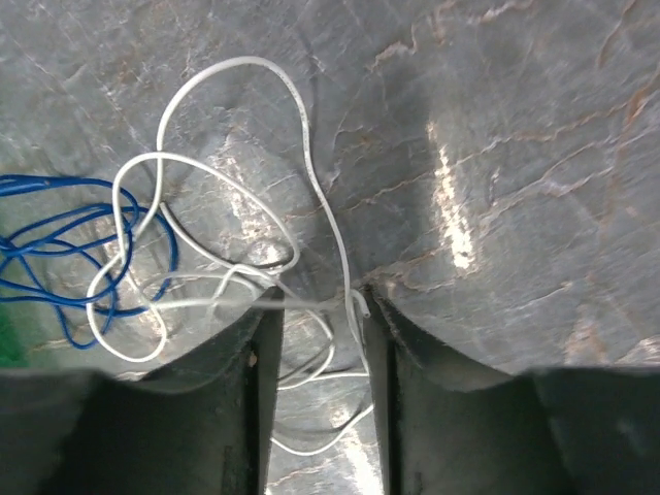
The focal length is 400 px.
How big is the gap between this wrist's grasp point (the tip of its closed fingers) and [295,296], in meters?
0.01

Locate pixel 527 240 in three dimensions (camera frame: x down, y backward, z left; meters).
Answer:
(-0.003, -0.139, -0.069)

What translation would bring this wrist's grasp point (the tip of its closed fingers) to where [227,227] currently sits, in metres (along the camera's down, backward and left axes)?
(-0.026, -0.001, 0.035)

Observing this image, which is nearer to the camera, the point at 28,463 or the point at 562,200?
the point at 28,463

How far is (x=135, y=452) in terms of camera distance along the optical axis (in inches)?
1.77

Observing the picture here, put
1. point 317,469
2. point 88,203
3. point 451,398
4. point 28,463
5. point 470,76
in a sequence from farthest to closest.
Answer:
point 317,469
point 88,203
point 470,76
point 451,398
point 28,463

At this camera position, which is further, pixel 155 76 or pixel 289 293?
pixel 289 293

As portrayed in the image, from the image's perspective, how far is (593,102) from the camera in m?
0.12

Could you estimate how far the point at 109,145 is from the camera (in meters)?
0.14

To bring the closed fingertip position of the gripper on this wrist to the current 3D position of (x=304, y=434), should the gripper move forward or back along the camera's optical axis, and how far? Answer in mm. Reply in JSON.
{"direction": "forward", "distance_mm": 30}

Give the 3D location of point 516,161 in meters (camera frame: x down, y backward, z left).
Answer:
(-0.028, -0.131, -0.061)

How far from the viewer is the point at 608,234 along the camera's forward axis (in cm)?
13.5

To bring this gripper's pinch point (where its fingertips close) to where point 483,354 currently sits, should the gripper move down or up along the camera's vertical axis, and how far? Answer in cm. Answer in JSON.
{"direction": "down", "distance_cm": 2.3}

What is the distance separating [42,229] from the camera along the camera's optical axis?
0.522 ft

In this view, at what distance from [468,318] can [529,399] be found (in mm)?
118

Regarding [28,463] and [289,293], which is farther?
[289,293]

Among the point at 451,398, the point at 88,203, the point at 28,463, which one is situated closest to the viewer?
the point at 28,463

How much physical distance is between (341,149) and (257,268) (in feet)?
0.18

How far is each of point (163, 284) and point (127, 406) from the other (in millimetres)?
128

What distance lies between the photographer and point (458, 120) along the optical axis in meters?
0.13

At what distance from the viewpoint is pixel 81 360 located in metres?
0.18

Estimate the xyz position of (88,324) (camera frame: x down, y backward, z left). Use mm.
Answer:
(33, -173, 104)

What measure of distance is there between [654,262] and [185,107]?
0.554ft

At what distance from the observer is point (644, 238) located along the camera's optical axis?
5.28 inches

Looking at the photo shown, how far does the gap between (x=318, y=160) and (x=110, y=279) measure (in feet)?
0.33

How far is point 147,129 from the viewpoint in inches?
5.54
